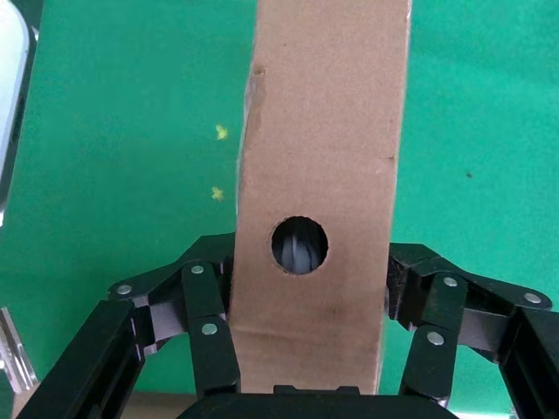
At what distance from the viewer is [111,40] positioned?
1.174ft

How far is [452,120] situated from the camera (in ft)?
1.308

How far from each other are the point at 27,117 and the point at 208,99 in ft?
0.547

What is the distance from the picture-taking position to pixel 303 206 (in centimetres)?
12.1

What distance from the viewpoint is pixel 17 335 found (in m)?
0.324

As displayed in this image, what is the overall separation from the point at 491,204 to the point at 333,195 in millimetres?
349

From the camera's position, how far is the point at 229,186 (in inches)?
14.45

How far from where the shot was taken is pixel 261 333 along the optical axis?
0.401ft

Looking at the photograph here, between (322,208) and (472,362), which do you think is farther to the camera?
(472,362)

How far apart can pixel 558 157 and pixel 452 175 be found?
128 mm

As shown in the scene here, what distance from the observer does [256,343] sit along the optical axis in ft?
0.402

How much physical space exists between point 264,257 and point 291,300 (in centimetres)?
1.6

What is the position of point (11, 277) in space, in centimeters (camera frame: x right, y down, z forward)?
(-24.4, 6.2, 34.0)

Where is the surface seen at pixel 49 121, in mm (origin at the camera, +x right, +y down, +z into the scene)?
(-214, -81, 349)

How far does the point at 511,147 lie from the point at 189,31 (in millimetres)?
353

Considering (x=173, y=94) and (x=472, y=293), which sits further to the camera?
(x=173, y=94)

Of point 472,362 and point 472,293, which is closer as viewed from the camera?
point 472,293

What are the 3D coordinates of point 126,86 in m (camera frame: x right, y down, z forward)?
(-0.145, -0.116, 0.358)

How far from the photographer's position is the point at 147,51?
36.1 centimetres

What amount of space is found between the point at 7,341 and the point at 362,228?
340mm

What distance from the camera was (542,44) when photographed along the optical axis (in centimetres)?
41.6
